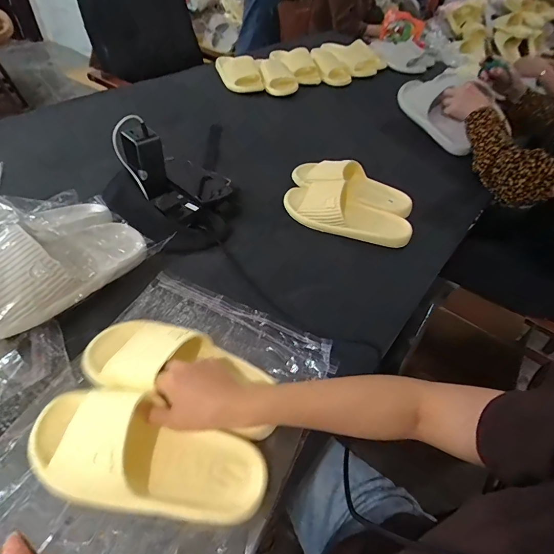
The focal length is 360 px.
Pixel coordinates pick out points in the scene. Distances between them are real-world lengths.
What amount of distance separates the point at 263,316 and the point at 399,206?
38.7cm

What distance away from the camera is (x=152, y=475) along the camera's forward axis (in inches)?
14.21

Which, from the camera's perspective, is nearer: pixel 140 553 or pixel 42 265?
pixel 140 553

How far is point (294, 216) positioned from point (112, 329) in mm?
383

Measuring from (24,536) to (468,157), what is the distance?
3.528ft

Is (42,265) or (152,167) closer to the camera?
(42,265)

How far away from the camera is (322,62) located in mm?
1359

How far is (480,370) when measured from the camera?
1.27m

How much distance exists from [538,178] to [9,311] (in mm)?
995

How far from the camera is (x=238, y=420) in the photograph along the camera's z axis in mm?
379

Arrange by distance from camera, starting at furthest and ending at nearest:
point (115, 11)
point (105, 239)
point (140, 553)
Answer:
1. point (115, 11)
2. point (105, 239)
3. point (140, 553)

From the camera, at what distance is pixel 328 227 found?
67.1cm

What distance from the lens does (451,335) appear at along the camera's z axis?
128.8 centimetres

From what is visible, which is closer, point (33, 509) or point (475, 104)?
point (33, 509)

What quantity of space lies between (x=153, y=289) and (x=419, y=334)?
107.2cm

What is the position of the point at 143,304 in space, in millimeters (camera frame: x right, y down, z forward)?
(-196, 40, 524)

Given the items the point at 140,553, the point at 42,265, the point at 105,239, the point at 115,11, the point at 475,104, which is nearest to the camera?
the point at 140,553

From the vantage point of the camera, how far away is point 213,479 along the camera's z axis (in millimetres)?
370

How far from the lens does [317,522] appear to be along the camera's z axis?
23.62 inches

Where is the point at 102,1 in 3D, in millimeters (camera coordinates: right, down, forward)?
(-682, -1079, 1403)

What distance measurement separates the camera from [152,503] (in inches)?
13.59

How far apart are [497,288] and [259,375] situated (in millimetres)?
969

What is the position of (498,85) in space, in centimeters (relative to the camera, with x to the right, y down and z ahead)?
(70.8, -61.1, 114.6)
